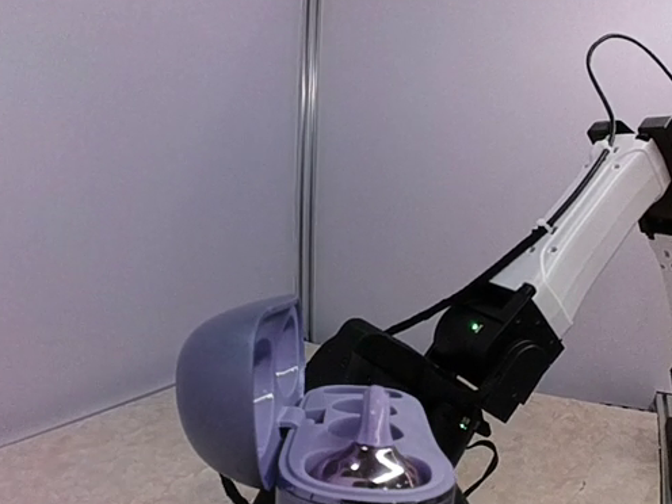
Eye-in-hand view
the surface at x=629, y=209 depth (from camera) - 0.317 metres
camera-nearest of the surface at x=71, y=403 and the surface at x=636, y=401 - the surface at x=71, y=403
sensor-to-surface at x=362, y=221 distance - 0.962 metres
